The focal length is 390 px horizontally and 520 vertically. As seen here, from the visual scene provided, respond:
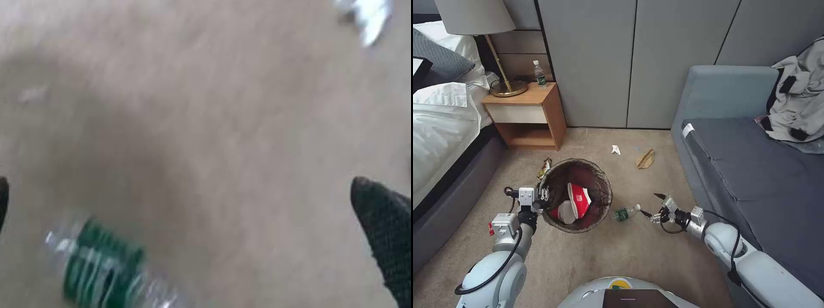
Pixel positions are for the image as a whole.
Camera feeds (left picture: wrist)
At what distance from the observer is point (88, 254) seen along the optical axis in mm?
333

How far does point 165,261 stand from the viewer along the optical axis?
39.6cm

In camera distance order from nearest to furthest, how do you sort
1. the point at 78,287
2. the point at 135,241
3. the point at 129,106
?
the point at 78,287, the point at 135,241, the point at 129,106

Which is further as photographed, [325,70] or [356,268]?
[325,70]

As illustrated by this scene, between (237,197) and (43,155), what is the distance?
0.227 metres

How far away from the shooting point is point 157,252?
39.9 cm

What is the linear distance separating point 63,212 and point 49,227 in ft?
0.067

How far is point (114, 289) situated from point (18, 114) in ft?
0.798

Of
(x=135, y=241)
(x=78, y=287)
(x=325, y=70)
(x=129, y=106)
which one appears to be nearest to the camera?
(x=78, y=287)

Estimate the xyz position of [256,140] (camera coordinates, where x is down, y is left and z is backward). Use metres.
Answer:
(-0.011, -0.060, -0.503)

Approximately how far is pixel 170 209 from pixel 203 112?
12.7cm

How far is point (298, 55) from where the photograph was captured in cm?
60.7

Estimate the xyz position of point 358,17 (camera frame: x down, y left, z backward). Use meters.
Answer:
(-0.161, -0.237, -0.675)

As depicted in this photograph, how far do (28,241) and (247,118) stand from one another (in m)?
0.291

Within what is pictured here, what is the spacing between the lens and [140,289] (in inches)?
13.66

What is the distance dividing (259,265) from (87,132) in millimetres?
232

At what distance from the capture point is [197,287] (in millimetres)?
386

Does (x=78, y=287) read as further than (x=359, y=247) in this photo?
No

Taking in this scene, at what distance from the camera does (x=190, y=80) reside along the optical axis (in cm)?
54.4

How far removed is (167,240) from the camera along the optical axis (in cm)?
40.9

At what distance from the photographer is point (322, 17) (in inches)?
26.20

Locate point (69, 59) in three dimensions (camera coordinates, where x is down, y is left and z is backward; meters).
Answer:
(-0.100, 0.191, -0.535)

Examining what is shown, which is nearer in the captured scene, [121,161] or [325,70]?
[121,161]
